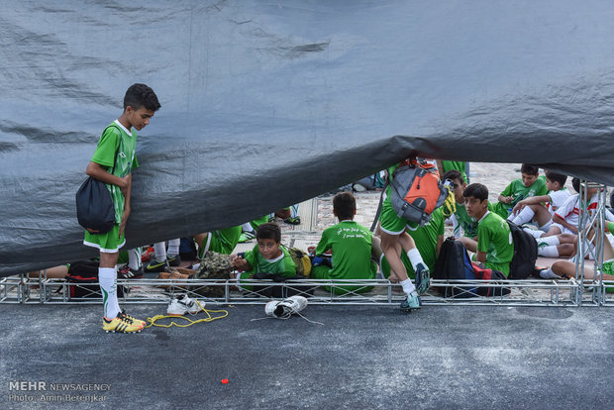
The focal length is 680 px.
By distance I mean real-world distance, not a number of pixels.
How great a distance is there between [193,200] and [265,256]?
5.29 feet

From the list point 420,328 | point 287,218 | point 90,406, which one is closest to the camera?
point 90,406

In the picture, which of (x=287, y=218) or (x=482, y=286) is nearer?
(x=482, y=286)

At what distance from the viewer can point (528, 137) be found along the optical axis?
14.8ft

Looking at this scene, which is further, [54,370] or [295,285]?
[295,285]

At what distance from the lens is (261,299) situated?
6285mm

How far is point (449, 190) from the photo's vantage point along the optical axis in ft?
19.0

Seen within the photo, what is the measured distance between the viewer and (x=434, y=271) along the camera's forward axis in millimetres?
6531

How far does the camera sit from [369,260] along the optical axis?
641 centimetres

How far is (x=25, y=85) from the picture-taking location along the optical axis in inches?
196

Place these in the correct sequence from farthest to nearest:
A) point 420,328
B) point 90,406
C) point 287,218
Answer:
point 287,218, point 420,328, point 90,406

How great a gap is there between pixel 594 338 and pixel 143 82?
160 inches

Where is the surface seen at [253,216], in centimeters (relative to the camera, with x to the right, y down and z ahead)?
(-39, 8, 486)

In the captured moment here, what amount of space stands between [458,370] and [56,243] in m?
3.08

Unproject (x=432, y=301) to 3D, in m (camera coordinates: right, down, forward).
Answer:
(1.15, 0.88, 6.23)

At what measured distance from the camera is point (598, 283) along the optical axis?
6211mm

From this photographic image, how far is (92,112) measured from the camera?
16.4 feet

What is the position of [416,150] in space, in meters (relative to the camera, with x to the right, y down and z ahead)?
(0.74, -0.37, 4.60)

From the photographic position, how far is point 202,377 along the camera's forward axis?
4.82 metres

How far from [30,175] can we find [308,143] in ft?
6.65

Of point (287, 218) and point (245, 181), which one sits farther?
point (287, 218)

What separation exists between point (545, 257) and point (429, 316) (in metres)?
2.47

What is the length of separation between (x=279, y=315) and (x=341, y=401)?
149 cm
